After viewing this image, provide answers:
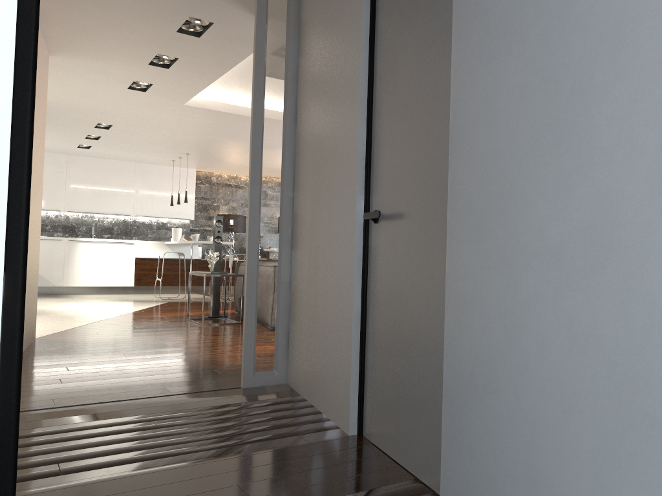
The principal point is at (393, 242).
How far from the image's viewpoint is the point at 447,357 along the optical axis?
4.65ft

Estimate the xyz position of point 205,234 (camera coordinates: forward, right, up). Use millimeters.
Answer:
(11966, -3948, 174)

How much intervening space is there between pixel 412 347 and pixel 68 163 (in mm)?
10183

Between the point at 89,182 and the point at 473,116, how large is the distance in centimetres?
1075

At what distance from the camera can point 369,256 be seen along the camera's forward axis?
252 cm

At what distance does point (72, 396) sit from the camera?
3027 mm

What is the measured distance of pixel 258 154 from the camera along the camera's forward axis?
134 inches

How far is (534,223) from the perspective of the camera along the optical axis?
1.13 meters

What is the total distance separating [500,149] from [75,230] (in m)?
11.1

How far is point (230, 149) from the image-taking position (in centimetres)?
925

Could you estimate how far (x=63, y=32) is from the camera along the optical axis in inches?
177

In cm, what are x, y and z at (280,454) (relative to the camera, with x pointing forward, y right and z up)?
(224, -44, -84)

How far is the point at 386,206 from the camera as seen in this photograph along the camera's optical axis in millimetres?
2372

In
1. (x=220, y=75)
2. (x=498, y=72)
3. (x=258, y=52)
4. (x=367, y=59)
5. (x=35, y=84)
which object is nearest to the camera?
(x=35, y=84)

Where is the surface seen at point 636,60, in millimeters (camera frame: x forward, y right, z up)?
(922, 394, 295)

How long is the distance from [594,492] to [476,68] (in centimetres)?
93

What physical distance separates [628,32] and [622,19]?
30mm

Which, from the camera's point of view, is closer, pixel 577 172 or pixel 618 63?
pixel 618 63

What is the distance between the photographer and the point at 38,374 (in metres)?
3.55

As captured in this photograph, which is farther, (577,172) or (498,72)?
(498,72)

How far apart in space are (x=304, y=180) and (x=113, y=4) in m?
2.03

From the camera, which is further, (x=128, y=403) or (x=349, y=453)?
(x=128, y=403)

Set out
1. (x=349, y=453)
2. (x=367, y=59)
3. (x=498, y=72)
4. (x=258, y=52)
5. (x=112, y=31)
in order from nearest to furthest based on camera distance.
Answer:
(x=498, y=72), (x=349, y=453), (x=367, y=59), (x=258, y=52), (x=112, y=31)
